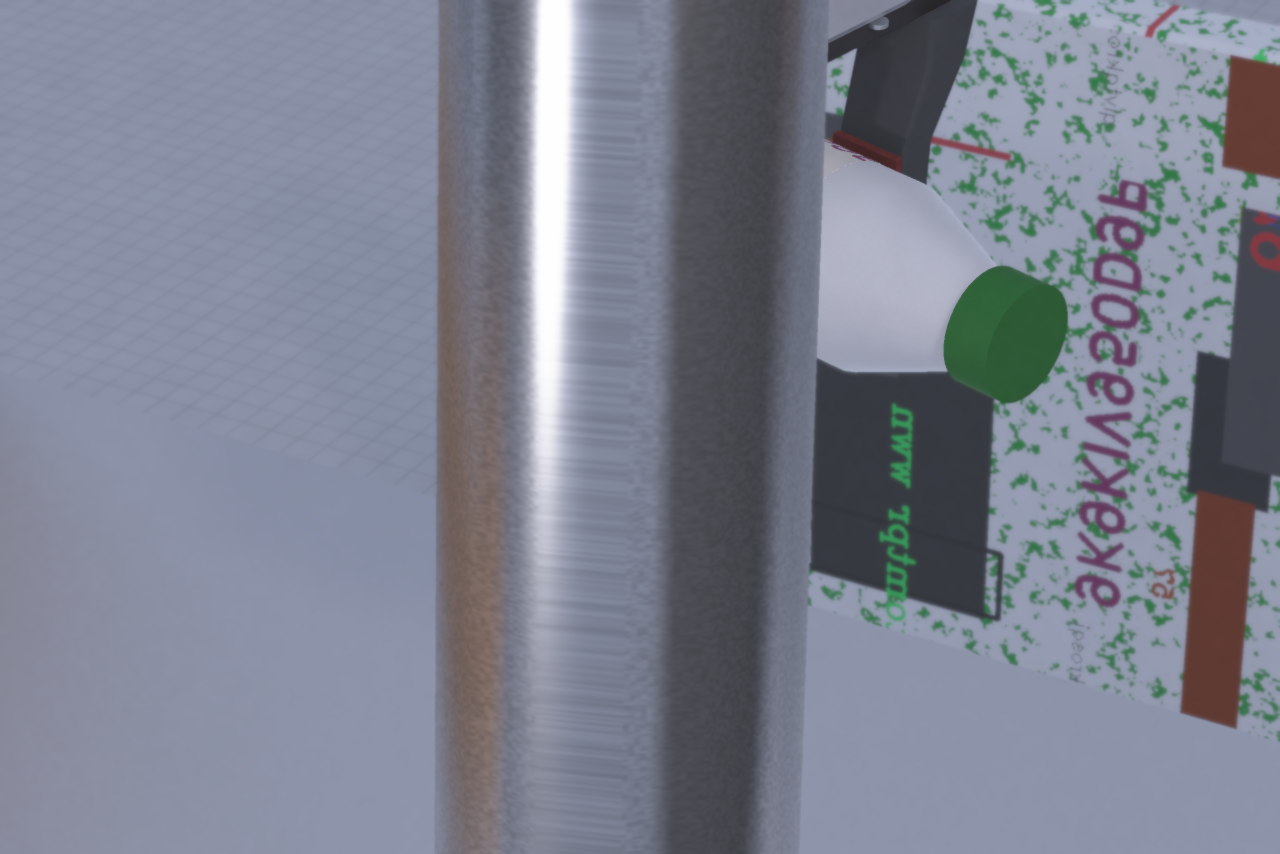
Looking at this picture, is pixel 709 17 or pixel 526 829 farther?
pixel 526 829

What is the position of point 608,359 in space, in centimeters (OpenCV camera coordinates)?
(-0.5, -1.0, 57.3)

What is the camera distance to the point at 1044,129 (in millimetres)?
2191

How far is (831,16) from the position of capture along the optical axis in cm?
92.3

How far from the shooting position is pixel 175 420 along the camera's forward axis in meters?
3.221

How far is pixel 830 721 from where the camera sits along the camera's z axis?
119.7cm

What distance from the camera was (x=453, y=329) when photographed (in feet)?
1.932

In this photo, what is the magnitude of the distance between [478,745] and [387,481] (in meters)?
2.537

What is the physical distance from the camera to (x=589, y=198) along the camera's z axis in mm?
566

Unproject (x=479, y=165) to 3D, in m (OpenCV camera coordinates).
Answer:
(-0.023, -0.038, 0.574)

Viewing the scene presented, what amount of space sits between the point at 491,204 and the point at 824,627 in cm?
68.1

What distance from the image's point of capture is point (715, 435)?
57.9cm

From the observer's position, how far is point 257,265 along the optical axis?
346.6cm

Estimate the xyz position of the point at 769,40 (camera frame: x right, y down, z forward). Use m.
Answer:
(0.019, -0.056, 0.567)

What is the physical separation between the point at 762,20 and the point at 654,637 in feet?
0.308

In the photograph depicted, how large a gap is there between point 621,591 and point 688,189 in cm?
6.2

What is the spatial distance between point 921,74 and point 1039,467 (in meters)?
1.343

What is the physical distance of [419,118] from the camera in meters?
3.734

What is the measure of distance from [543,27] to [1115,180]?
164.8 cm

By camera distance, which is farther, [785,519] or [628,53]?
[785,519]
